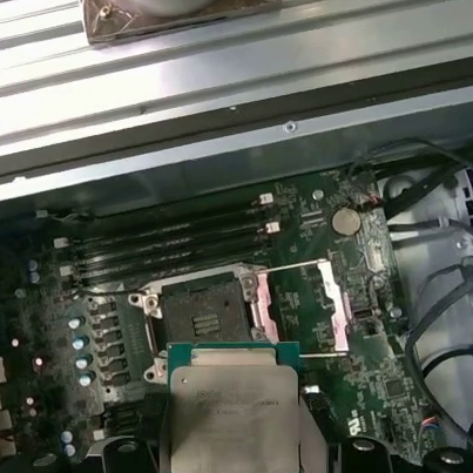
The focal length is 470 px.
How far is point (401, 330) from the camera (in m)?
0.323
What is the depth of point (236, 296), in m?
0.332
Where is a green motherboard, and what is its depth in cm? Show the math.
Location: (74, 333)
Edges: (4, 367), (406, 311)
Span in the image = sqrt((406 - 4)**2 + (367 - 311)**2) = 406 px
True span ~ 28.4 cm
Depth = focal length * true span / span in the image = 470 * 28.4 / 406 = 32.9 cm
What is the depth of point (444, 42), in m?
0.367
